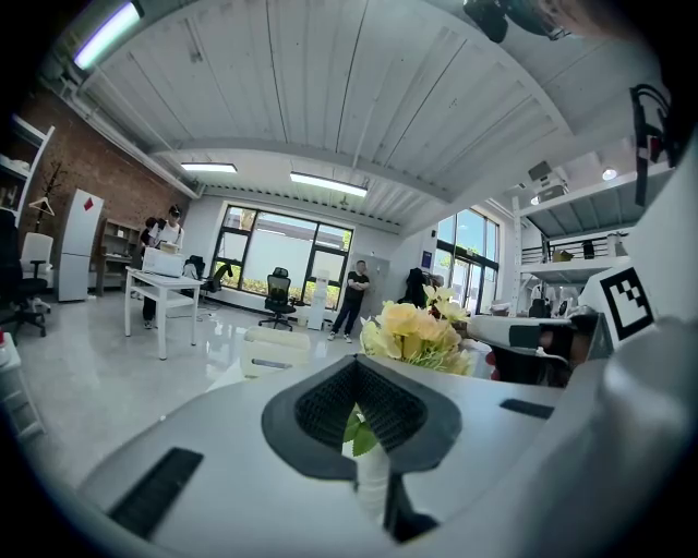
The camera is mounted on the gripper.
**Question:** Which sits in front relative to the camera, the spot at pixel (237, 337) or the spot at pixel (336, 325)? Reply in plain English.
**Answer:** The spot at pixel (237, 337), it seems.

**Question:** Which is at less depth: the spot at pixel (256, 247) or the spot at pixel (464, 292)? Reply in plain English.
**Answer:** The closer one is the spot at pixel (256, 247).

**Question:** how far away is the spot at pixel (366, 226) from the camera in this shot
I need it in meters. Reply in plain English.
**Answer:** The depth is 4.03 m.

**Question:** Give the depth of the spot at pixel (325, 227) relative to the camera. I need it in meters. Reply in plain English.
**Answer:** Maybe 4.04 m.

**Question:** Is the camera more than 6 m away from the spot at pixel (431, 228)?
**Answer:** no

